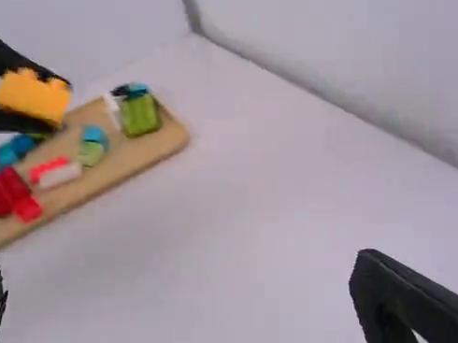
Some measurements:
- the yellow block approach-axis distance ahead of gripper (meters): 0.095
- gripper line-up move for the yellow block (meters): 0.074 to the left and 0.016 up
